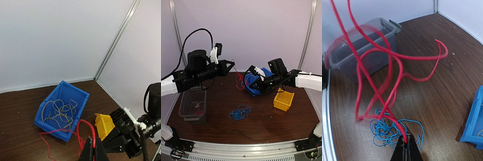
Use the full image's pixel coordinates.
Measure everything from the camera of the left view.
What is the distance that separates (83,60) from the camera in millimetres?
739

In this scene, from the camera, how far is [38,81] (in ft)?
2.066

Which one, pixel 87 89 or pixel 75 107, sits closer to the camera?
pixel 75 107

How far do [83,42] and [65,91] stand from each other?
30.2cm

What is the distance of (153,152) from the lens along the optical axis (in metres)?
0.474

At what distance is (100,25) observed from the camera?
62.0 cm

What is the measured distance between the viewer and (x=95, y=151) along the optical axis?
0.067 meters

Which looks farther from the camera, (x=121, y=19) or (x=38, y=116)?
(x=121, y=19)

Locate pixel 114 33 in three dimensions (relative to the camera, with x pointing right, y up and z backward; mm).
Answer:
(234, 339, -735)

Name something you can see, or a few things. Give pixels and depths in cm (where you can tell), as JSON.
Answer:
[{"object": "blue bin", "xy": [51, 128], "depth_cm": 39.1}, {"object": "red cable", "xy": [84, 121]}]

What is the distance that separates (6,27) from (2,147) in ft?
1.482

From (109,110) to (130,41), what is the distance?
1.602 ft

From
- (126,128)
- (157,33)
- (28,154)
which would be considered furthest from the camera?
(157,33)

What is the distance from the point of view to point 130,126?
155 mm

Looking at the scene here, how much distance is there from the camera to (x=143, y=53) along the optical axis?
0.630 meters

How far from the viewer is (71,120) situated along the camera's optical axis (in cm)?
51.2

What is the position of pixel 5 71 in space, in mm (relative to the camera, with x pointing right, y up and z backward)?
(-362, 46, -467)

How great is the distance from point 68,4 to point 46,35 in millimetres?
177
